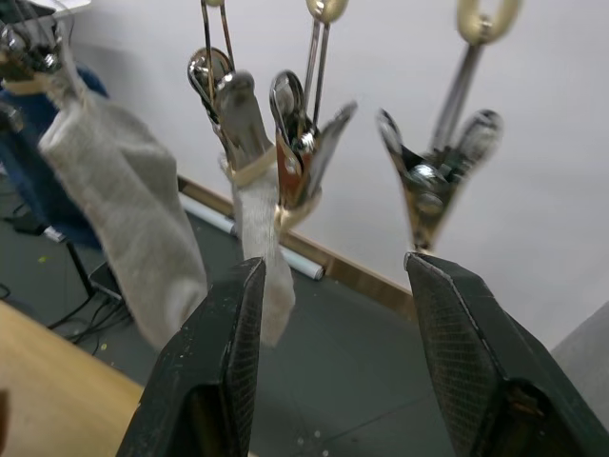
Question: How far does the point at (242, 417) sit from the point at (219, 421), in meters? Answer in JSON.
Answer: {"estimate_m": 0.007}

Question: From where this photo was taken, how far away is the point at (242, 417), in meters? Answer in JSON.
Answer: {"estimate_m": 0.068}

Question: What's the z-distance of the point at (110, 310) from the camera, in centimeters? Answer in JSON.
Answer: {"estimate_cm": 100.1}

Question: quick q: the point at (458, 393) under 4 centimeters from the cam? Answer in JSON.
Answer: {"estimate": false}

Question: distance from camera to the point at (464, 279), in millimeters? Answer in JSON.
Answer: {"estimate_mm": 78}

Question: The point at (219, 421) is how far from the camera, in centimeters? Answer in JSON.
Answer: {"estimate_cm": 6.2}

